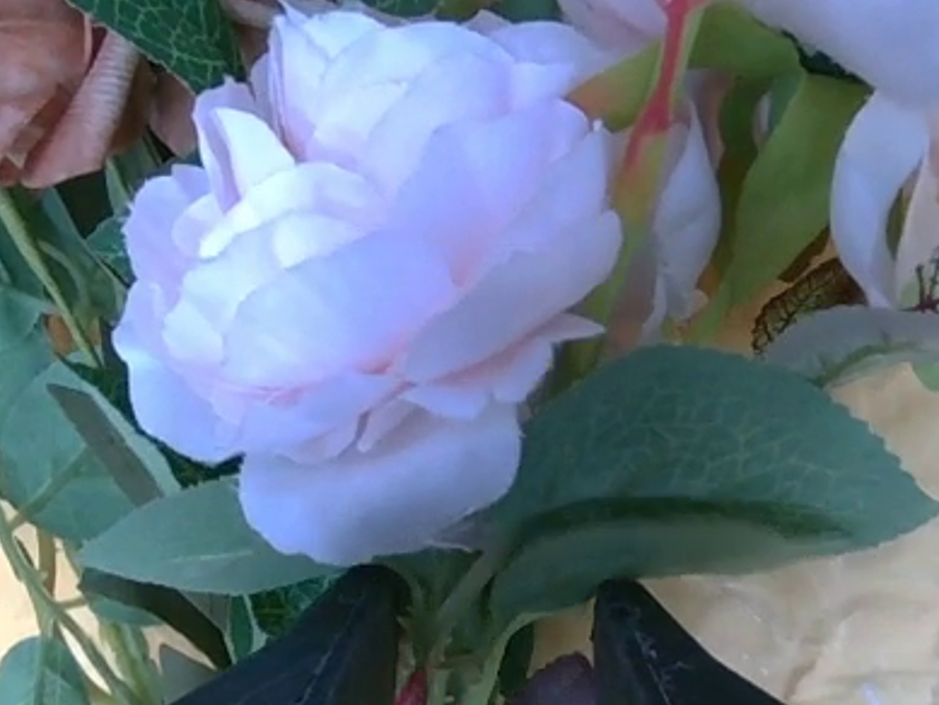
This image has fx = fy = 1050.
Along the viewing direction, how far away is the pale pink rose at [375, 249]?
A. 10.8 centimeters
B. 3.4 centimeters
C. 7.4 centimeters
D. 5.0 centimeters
A. 10.8 centimeters

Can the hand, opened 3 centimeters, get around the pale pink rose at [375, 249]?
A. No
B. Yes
A. No

